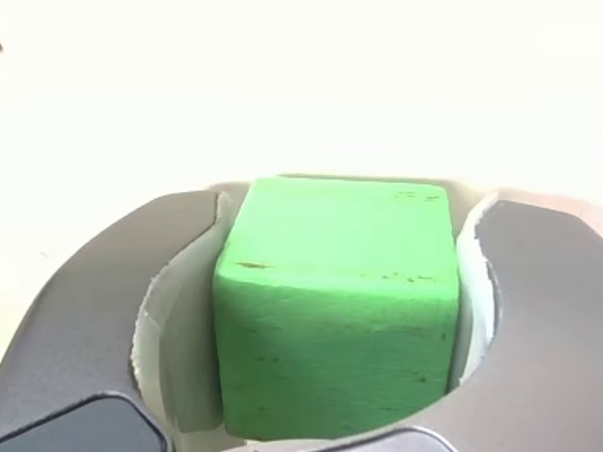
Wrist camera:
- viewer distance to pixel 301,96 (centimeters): 14
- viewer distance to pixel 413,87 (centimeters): 13
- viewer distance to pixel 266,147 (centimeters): 14
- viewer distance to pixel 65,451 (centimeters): 6
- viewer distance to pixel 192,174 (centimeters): 15
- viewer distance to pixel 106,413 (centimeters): 7
